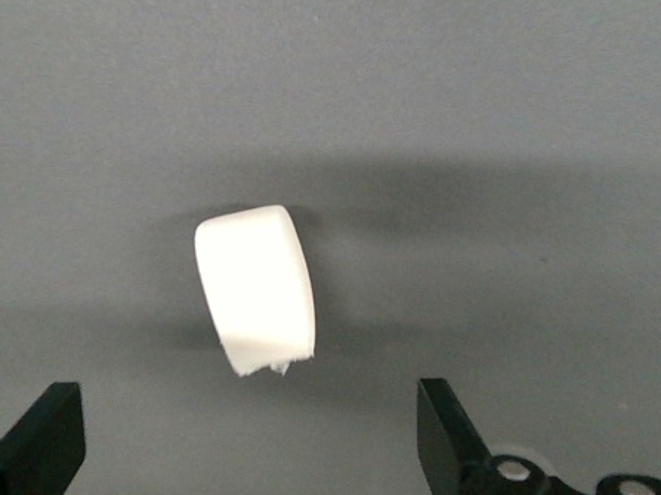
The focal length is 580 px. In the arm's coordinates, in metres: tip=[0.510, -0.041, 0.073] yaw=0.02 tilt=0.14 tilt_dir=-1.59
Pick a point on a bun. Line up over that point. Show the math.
Bun: at (255, 287)
Spot straight below the gripper: (260, 342)
Offset right in the image ~ -0.002 m
Offset up in the image ~ 0.021 m
Image right, in the arm's axes = (cos(yaw), sin(yaw)) = (cos(0.02), sin(0.02)) = (1.000, 0.020)
Image up, in the arm's axes = (-sin(yaw), cos(yaw)) = (-0.020, 1.000)
Move = offset right * image right + offset up * image up = -0.002 * (1.000, 0.020) + 0.021 * (-0.020, 1.000) = (-0.002, 0.021) m
Goal = tip + move = (0.510, -0.041) + (-0.002, 0.021) = (0.508, -0.020) m
Distance to move = sqrt((-0.002)**2 + 0.021**2) = 0.021 m
Lined up before the move (within 0.02 m)? 0.021 >= 0.02, so no
